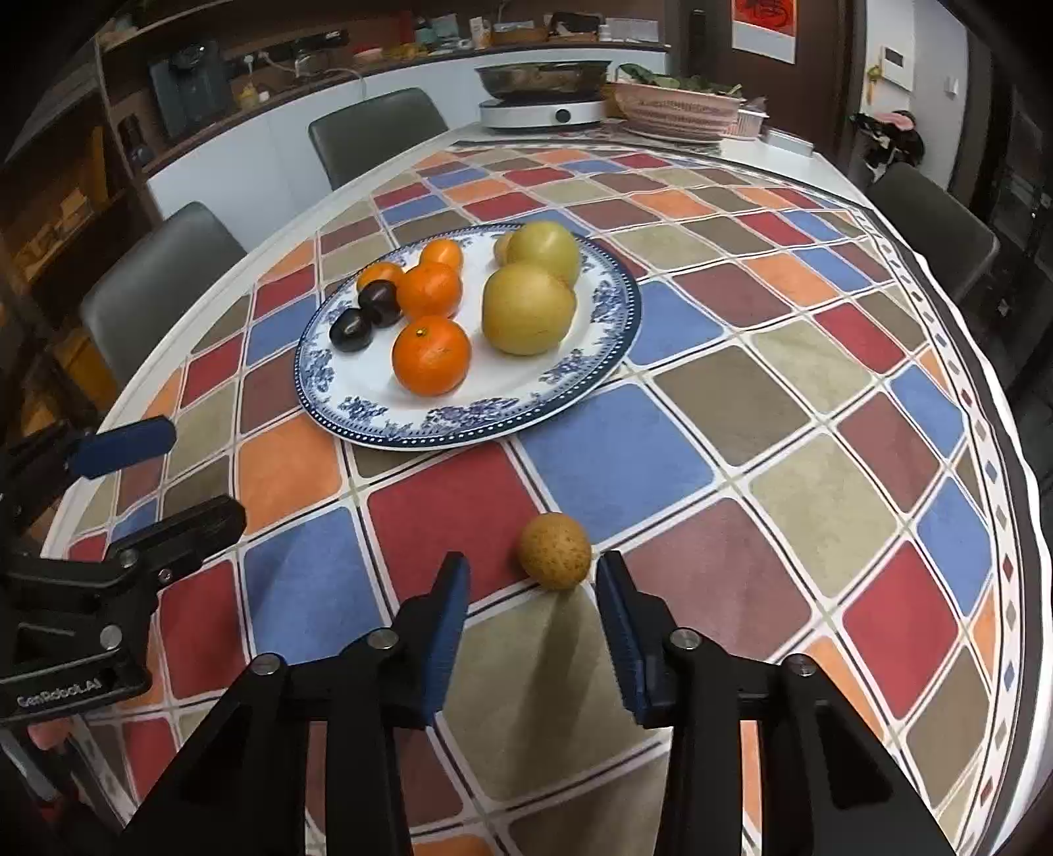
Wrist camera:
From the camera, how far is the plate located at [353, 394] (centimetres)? 20.3 cm
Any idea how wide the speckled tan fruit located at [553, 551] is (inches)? 1.0 in
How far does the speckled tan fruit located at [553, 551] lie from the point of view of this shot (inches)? 5.2 in
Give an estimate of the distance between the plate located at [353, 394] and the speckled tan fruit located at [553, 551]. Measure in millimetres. 141 mm
